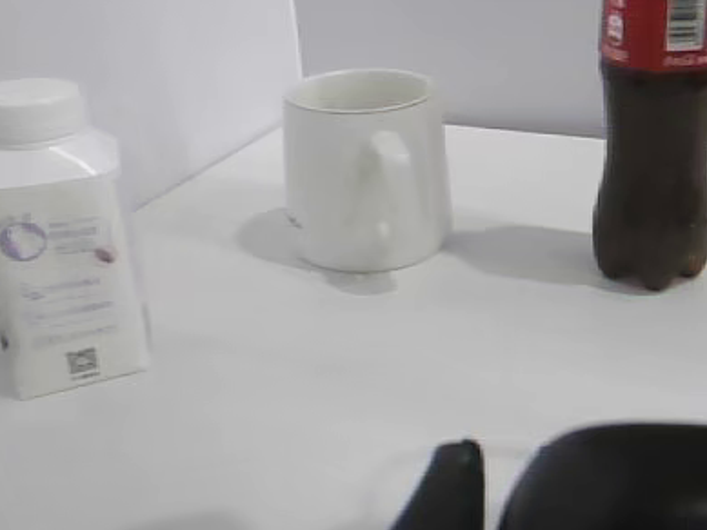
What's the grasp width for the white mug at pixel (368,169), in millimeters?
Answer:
Probably around 85 mm.
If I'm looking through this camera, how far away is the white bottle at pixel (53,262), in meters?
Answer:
0.359 m or so.
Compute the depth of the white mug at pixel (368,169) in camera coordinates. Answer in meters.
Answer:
Close to 0.447 m.
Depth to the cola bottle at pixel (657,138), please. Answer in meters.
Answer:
Estimated at 0.428 m.
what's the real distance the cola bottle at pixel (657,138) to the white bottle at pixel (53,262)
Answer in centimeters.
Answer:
Somewhere around 27.0 cm.
